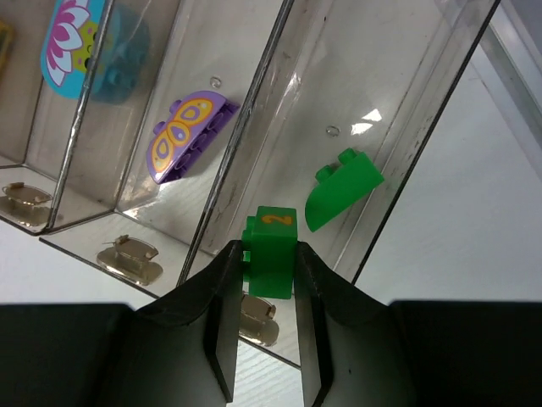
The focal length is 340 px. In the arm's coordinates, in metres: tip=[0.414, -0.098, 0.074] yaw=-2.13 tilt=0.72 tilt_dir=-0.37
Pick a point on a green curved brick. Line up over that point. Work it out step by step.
Green curved brick: at (343, 189)
Going straight down, the gripper lands at: (268, 248)
Gap right in the image ≈ 0.034 m
Gap up in the image ≈ 0.023 m
Image right, in the arm's axes = (cos(yaw), sin(yaw)) = (cos(-2.13), sin(-2.13)) = (-0.531, -0.848)
Image up, in the arm's axes = (-sin(yaw), cos(yaw)) = (0.848, -0.531)
Move = gap right · image right + gap up · image up = 0.034 · (-0.531, -0.848) + 0.023 · (0.848, -0.531) = (0.001, -0.041) m
Goal = tip + move = (0.414, -0.098) + (0.001, -0.041) = (0.415, -0.139) m
Distance to move = √(0.001² + (-0.041)²) = 0.041 m
Lined up to begin with (within 0.02 m)? 0.041 ≥ 0.02, so no
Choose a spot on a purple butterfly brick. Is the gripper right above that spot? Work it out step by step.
Purple butterfly brick: at (189, 136)
Going straight down, the gripper lands at: (268, 248)
Gap right in the image ≈ -0.049 m
Gap up in the image ≈ 0.052 m
Image right, in the arm's axes = (cos(yaw), sin(yaw)) = (cos(-2.13), sin(-2.13)) = (-0.531, -0.848)
Image up, in the arm's axes = (-sin(yaw), cos(yaw)) = (0.848, -0.531)
Move = gap right · image right + gap up · image up = -0.049 · (-0.531, -0.848) + 0.052 · (0.848, -0.531) = (0.070, 0.014) m
Goal = tip + move = (0.414, -0.098) + (0.070, 0.014) = (0.484, -0.084) m
Distance to move = √(0.070² + 0.014²) = 0.071 m
Lined up (within 0.02 m)? 0.071 ≥ 0.02, so no
